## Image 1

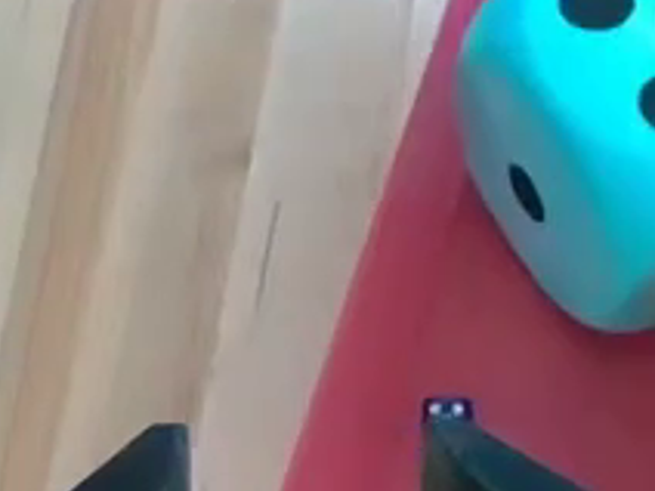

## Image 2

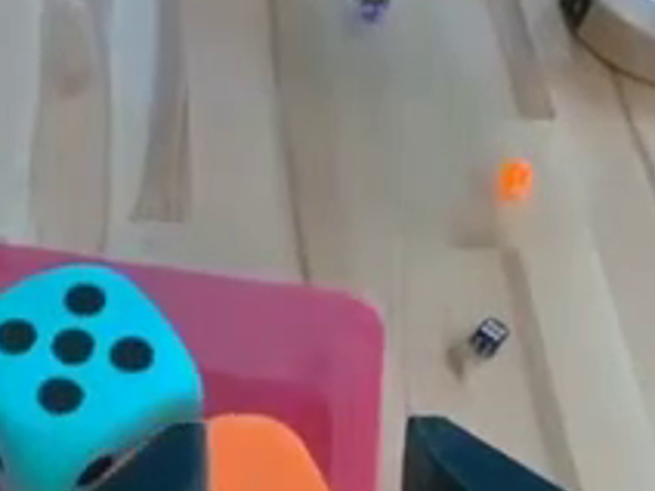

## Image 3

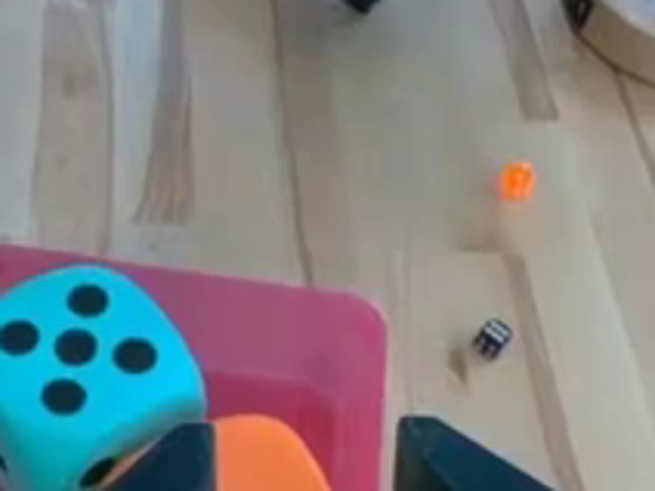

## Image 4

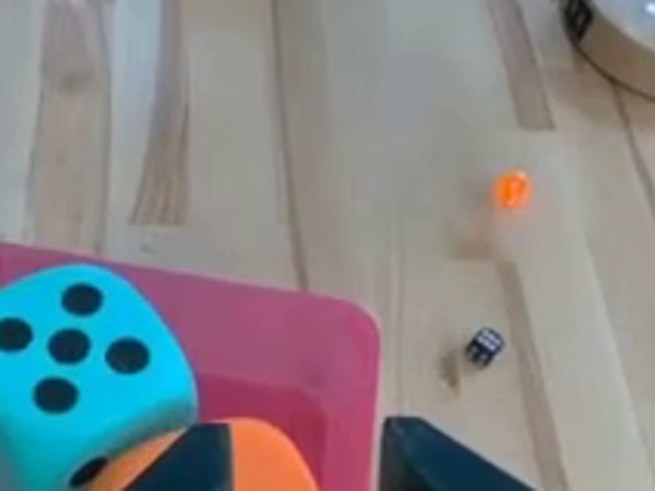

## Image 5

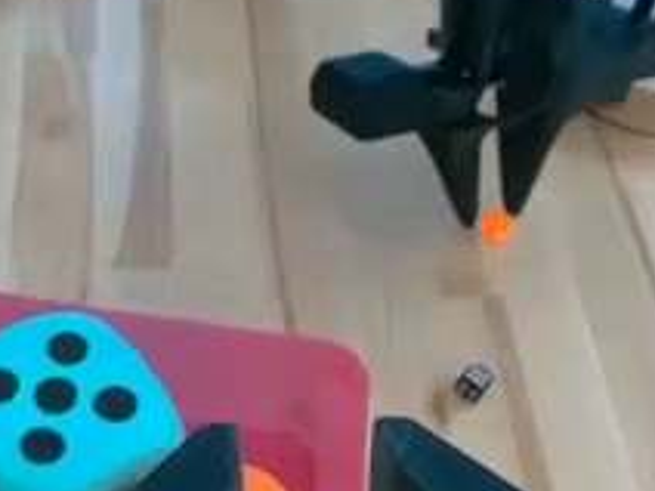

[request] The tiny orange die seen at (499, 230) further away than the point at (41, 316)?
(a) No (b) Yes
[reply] (b)
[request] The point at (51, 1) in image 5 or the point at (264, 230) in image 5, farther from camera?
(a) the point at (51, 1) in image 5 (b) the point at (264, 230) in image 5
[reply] (a)
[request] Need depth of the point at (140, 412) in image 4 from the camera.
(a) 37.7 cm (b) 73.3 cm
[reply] (a)
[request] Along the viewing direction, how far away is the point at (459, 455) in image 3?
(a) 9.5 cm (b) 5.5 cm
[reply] (a)
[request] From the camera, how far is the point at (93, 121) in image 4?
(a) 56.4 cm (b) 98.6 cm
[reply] (a)
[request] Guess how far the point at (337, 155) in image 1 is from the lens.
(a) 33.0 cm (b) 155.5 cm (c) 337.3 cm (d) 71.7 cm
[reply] (a)
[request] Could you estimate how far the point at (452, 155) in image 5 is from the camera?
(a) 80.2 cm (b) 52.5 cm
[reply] (b)
